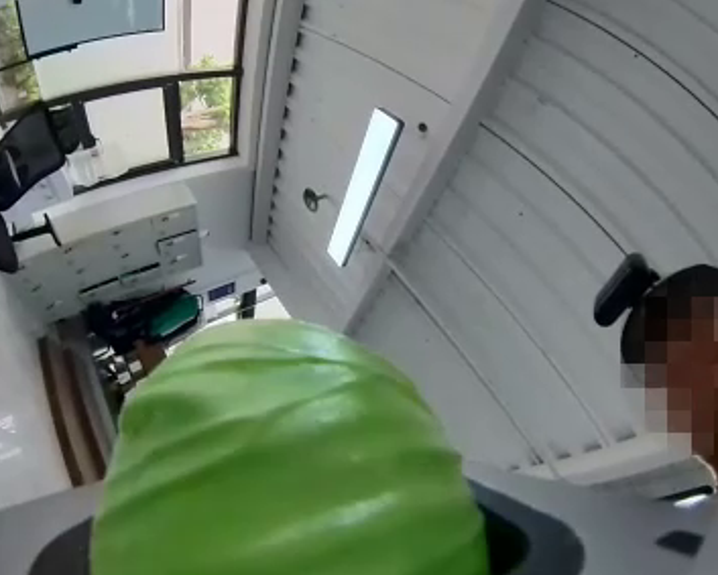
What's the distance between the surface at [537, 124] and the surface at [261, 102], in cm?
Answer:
245.9
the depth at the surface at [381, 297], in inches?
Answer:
106.7
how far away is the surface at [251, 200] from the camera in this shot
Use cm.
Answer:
352.9
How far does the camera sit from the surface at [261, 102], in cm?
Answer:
268.3
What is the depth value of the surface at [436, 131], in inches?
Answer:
70.1
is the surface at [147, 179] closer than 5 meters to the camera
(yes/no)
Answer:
yes
